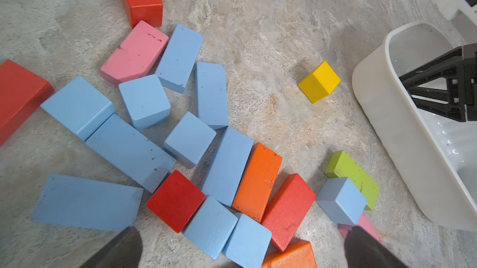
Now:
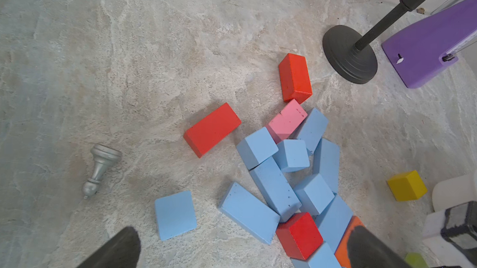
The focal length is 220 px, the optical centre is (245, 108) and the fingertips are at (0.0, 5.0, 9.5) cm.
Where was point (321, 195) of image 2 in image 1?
[193, 141]
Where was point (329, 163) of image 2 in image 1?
[211, 92]
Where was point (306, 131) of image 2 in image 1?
[169, 60]
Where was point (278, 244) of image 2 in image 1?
[157, 220]
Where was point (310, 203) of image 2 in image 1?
[181, 156]
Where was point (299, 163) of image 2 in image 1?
[151, 110]
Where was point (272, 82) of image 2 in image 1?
[108, 6]
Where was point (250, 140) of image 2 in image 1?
[50, 106]
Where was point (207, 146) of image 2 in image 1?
out of view
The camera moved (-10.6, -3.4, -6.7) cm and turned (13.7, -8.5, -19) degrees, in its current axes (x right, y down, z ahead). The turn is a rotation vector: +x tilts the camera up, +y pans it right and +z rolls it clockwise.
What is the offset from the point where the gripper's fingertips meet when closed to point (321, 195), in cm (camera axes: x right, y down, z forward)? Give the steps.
Same point in image 1: (193, 141)
Lens distortion: small
Without the rotation = (193, 141) rotated by (-13.7, 8.5, 19) degrees = (207, 181)
Parallax in x = 207 - 321 = -114 px
Pixels from centre = 207 - 245 = -38 px
Depth = (focal length * move right - pixels from centre * move ahead) / parallax = (220 * (-10.6) - (-38) * (-6.7)) / (-114) = (-2332 - 254.6) / (-114) = -2586.6 / (-114) = 22.7 cm
Right of the camera ~ 7.8 cm
Down from the camera ~ 8.4 cm
From the fingertips = (right, down, depth) - fingertips = (7.8, 8.4, 22.7) - (0.0, 5.0, 9.5) = (7.8, 3.4, 13.2) cm
Between the fingers? no
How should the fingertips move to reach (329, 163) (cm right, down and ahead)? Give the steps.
Same point in image 1: (211, 92)
Lens distortion: small
Without the rotation = (211, 92) rotated by (-13.7, 8.5, 19) degrees = (242, 139)
Parallax in x = 242 - 329 = -87 px
Pixels from centre = 242 - 245 = -3 px
Depth = (focal length * move right - pixels from centre * move ahead) / parallax = (220 * (-10.6) - (-3) * (-6.7)) / (-87) = (-2332 - 20.1) / (-87) = -2352.1 / (-87) = 27.0 cm
Right of the camera ~ 10.4 cm
Down from the camera ~ 6.4 cm
From the fingertips = (right, down, depth) - fingertips = (10.4, 6.4, 27.0) - (0.0, 5.0, 9.5) = (10.4, 1.4, 17.5) cm
Between the fingers? no
